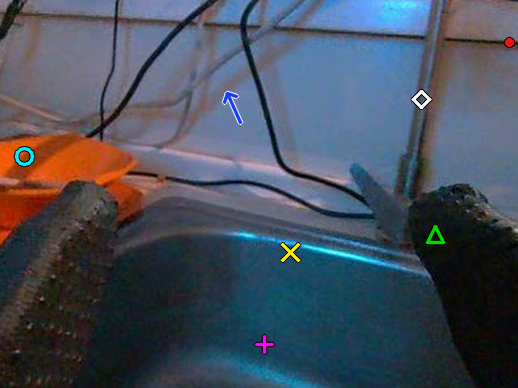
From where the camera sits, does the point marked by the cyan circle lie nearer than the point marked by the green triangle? no
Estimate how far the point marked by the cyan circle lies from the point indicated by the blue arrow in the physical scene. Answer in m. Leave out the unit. 0.226
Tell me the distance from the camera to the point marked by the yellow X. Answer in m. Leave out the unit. 0.428
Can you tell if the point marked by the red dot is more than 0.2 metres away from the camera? yes
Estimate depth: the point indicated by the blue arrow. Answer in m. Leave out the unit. 0.492
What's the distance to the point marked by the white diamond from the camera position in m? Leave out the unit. 0.396
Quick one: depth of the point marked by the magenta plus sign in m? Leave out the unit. 0.451
